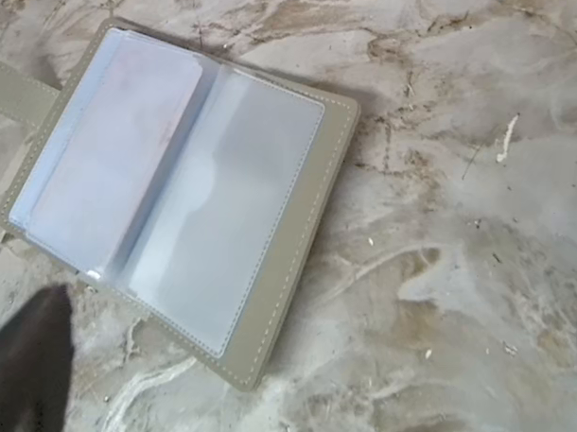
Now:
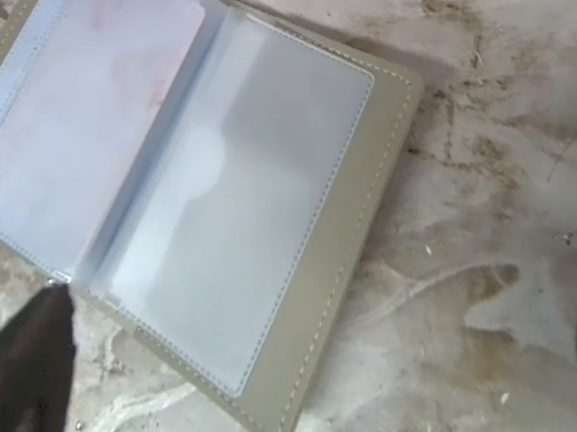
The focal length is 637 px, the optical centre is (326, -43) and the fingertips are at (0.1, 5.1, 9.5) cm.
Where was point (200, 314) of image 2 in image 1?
[195, 299]
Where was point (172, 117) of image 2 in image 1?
[178, 150]
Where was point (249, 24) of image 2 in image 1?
[235, 76]
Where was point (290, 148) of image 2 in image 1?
[262, 166]
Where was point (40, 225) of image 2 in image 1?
[80, 240]
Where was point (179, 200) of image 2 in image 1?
[182, 213]
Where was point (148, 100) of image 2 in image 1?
[159, 139]
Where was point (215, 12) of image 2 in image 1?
[210, 69]
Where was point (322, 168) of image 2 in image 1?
[284, 179]
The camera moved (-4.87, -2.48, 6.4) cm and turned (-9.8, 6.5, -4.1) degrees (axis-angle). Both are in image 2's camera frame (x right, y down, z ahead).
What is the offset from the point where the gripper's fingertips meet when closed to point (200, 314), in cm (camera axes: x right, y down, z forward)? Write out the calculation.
In image 1: (195, 299)
Lens distortion: small
Without the rotation = (195, 299) rotated by (9.8, -6.5, 4.1) degrees = (110, 165)
Shift in y = 165 − 314 = -149 px
Pixels from centre = 165 − (-43) = 208 px
Depth = (focal length × move down − pixels from centre × move ahead) / shift = (637 × (-2.48) − 208 × 6.4) / (-149) = (-1579.76 − 1331.2) / (-149) = -2910.96 / (-149) = 19.5 cm
Right of the camera ≈ -3.9 cm
Down from the camera ≈ 10.2 cm
From the fingertips = (right, down, depth) − fingertips = (-3.9, 10.2, 19.5) − (0.1, 5.1, 9.5) = (-4.0, 5.1, 10.0) cm
Would closing now pinch that exact spot? no
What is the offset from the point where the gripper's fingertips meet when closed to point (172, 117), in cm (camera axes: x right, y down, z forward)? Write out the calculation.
In image 1: (178, 150)
Lens distortion: small
Without the rotation = (178, 150) rotated by (9.8, -6.5, 4.1) degrees = (96, 27)
Shift in y = 27 − 117 = -90 px
Pixels from centre = 27 − (-43) = 70 px
Depth = (focal length × move down − pixels from centre × move ahead) / shift = (637 × (-2.48) − 70 × 6.4) / (-90) = (-1579.76 − 448) / (-90) = -2027.76 / (-90) = 22.5 cm
Right of the camera ≈ -5.4 cm
Down from the camera ≈ 5.3 cm
From the fingertips = (right, down, depth) − fingertips = (-5.4, 5.3, 22.5) − (0.1, 5.1, 9.5) = (-5.5, 0.2, 13.0) cm
Would closing now pinch that exact spot? no
